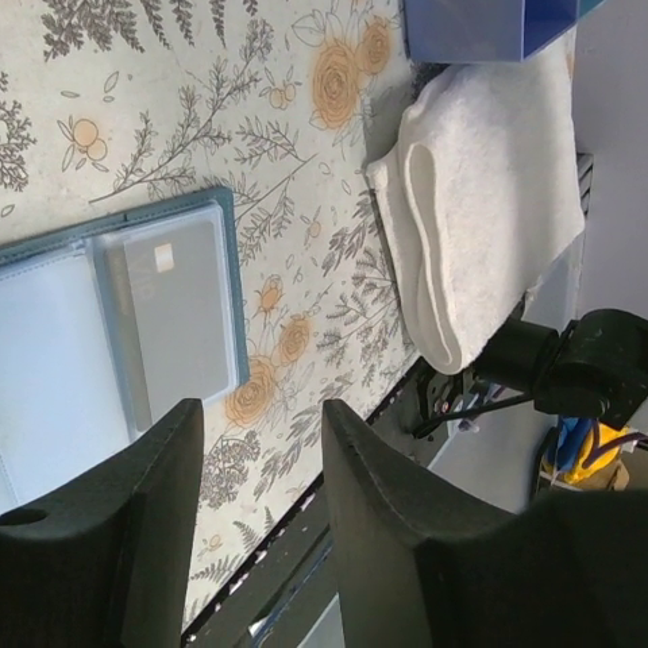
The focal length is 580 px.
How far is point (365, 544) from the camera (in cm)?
8.5
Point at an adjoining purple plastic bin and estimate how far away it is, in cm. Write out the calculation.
Position in the image: (458, 30)
Edges: (407, 31), (564, 31)
Apparent size = 564 - 407 = 157 px
Real size ≈ 8.8 cm
Depth = focal length * real size / apparent size = 580 * 8.8 / 157 = 32.5 cm
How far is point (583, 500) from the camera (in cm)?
3.4
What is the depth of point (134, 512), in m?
0.076
